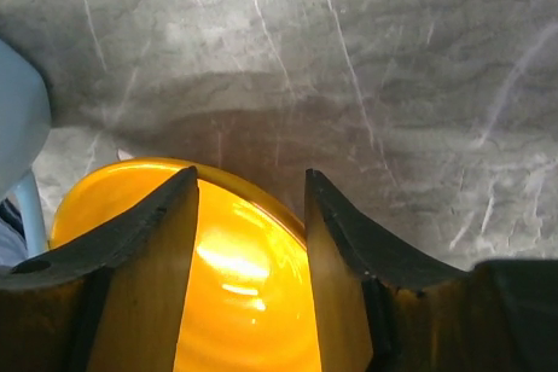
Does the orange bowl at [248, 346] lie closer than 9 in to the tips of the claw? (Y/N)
Y.
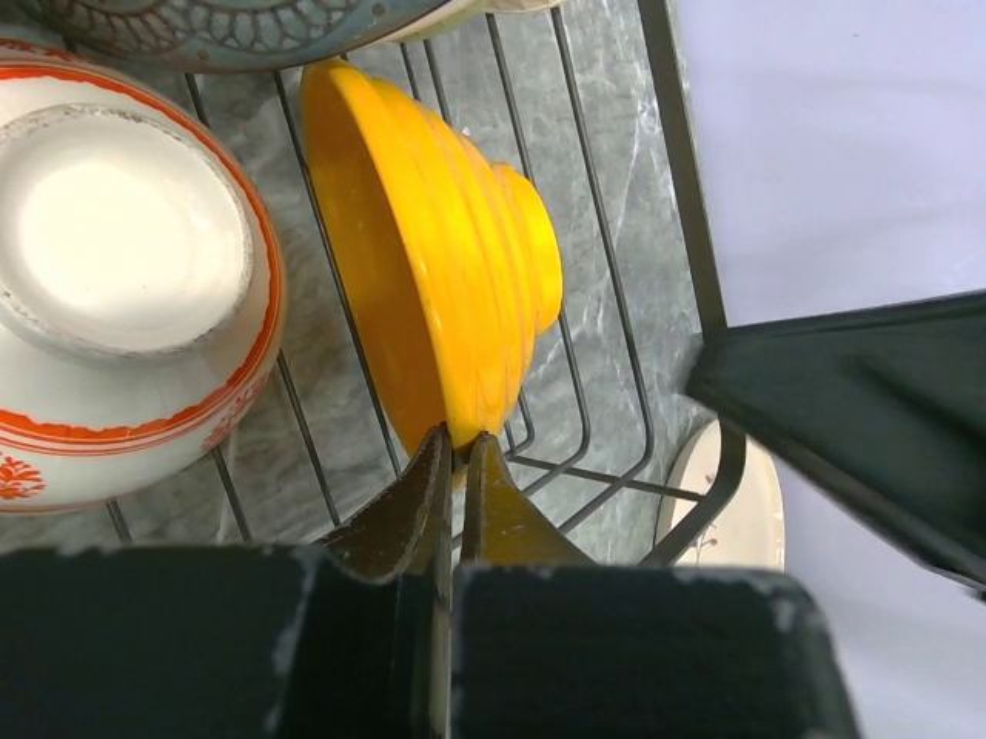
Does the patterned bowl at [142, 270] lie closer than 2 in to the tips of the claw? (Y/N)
N.
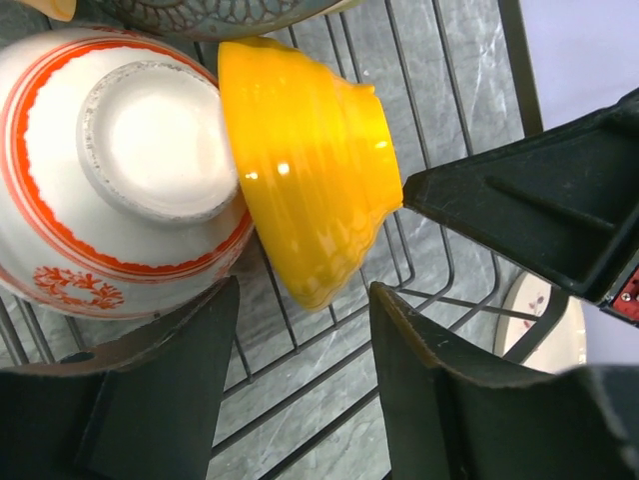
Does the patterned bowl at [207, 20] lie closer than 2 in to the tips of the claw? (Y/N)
N.
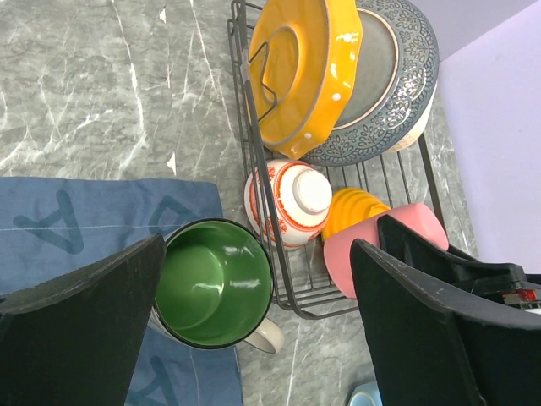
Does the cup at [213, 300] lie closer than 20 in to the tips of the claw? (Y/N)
Y.
